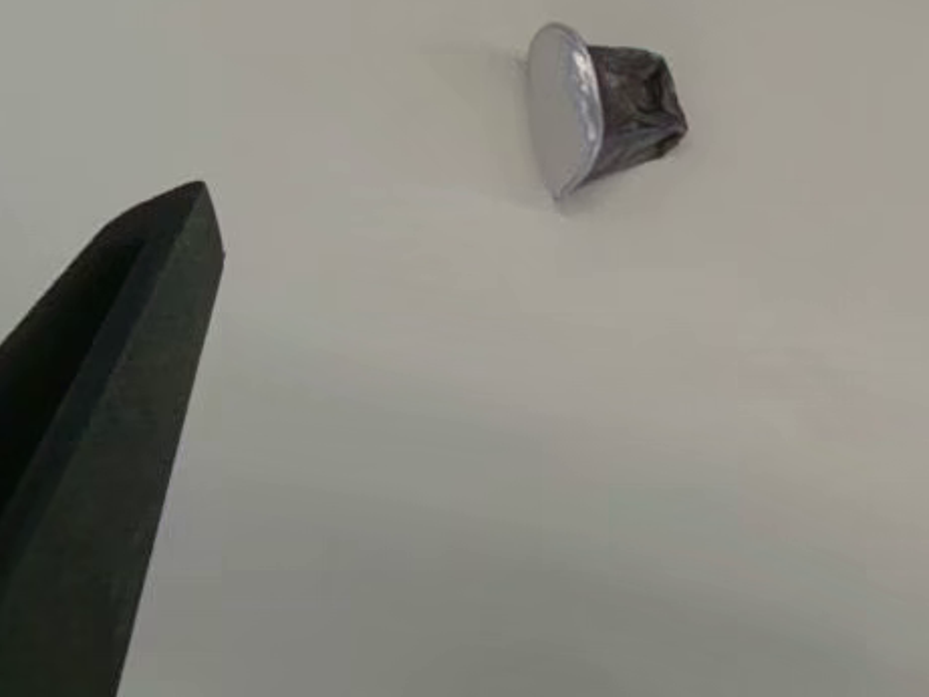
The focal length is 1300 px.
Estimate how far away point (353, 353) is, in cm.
28.1
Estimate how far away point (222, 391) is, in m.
0.281
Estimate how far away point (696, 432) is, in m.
0.276
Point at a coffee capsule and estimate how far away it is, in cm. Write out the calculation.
Location: (601, 105)
Endpoints: (571, 28), (622, 172)
Size in pixels = sqrt((622 - 571)^2 + (172 - 28)^2) = 153 px
Real size ≈ 3.1 cm
Depth = focal length * real size / size in pixels = 1300 * 3.1 / 153 = 26.3 cm
